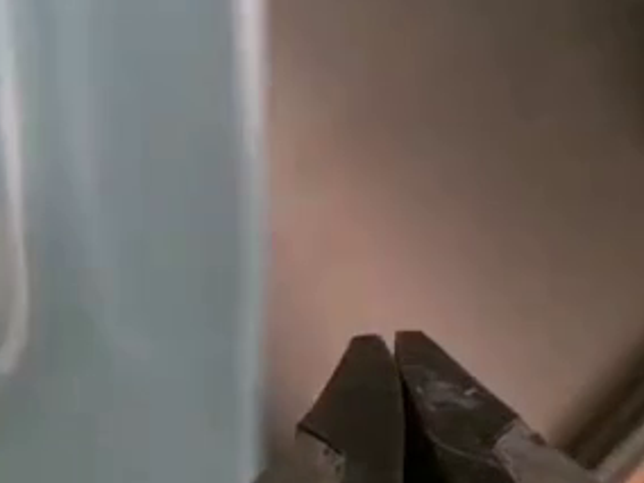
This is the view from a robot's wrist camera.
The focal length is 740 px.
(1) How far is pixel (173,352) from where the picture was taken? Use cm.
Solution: 21.8 centimetres
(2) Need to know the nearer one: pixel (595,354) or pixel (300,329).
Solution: pixel (300,329)
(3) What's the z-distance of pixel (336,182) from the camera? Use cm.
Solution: 22.7 centimetres
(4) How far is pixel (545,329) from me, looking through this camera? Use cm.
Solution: 27.6 centimetres
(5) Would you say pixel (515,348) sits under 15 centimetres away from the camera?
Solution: no
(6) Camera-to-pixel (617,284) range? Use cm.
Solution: 28.6 centimetres
